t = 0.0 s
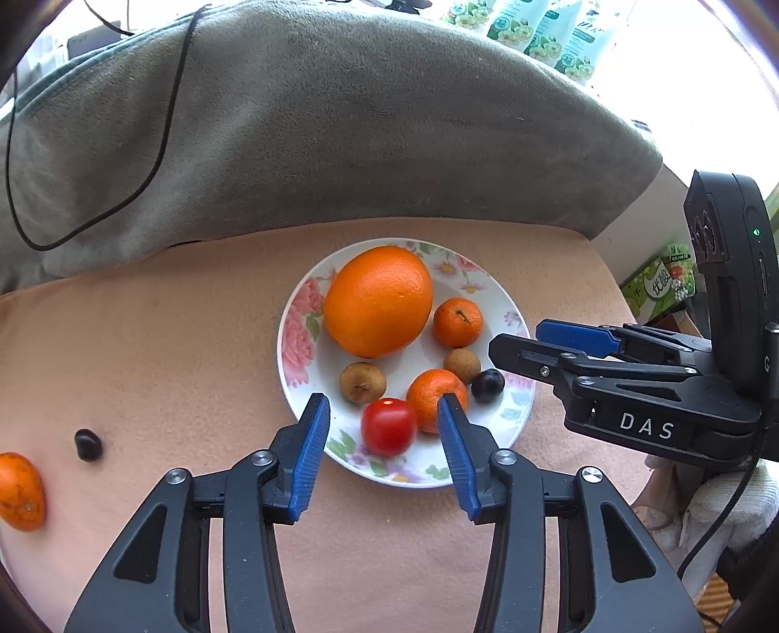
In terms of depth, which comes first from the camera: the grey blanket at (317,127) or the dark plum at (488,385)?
grey blanket
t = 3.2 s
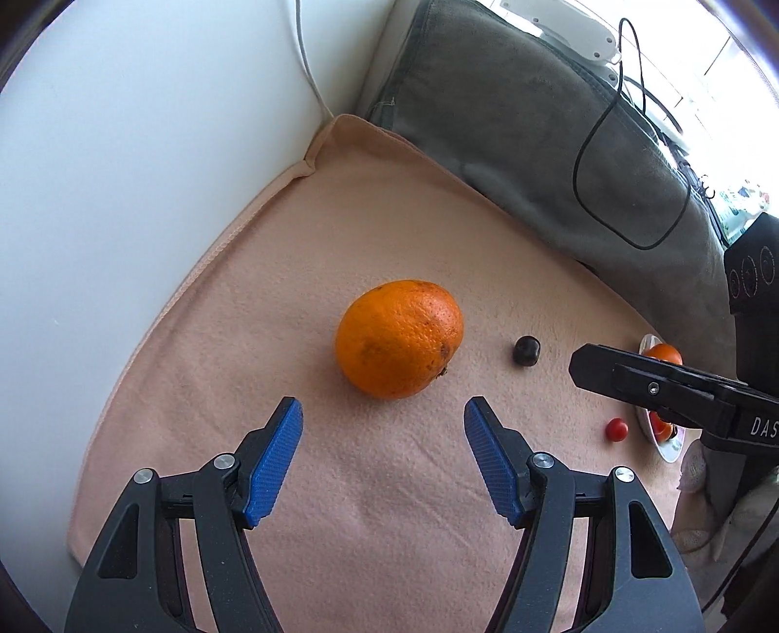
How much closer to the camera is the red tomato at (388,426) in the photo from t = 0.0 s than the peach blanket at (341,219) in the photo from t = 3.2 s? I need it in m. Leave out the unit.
0.072
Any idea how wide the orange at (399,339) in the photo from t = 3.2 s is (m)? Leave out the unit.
0.068
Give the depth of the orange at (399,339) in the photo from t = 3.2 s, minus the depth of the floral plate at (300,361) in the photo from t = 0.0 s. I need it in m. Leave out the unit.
-0.043
